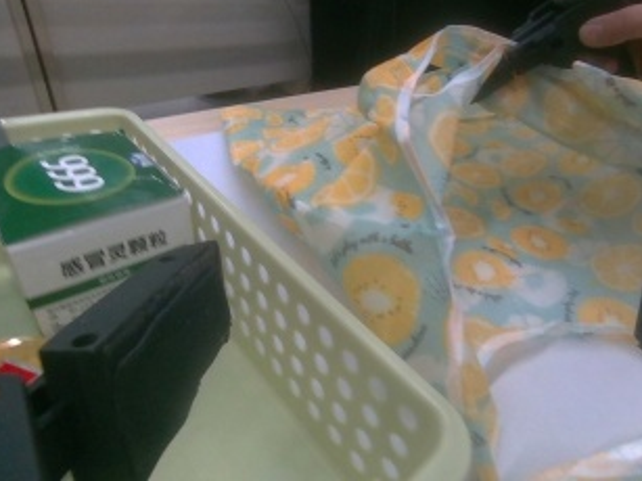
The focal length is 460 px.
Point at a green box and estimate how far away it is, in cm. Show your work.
Pixel: (76, 220)
Edge pixels: (5, 248), (167, 175)
Size in the image = √((167 − 5)² + (248 − 175)²) = 178 px
True size ≈ 7.7 cm
Depth = focal length × true size ÷ size in the image = 460 × 7.7 ÷ 178 = 19.9 cm
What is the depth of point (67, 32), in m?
1.25
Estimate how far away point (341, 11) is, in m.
1.55
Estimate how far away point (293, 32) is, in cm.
175.9
